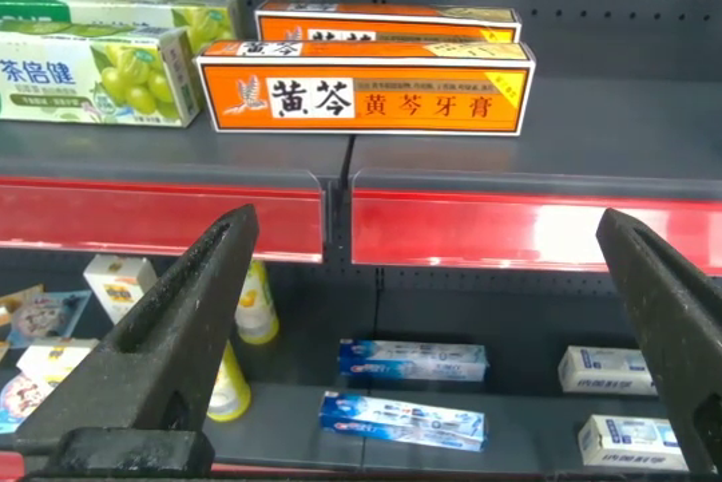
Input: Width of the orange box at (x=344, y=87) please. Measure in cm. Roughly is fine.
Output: 5
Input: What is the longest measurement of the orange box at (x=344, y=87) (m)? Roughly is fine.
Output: 0.19
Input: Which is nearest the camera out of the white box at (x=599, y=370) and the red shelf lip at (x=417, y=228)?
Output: red shelf lip
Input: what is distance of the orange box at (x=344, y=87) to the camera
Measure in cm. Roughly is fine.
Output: 25
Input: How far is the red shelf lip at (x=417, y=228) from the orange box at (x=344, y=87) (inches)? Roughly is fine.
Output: 4
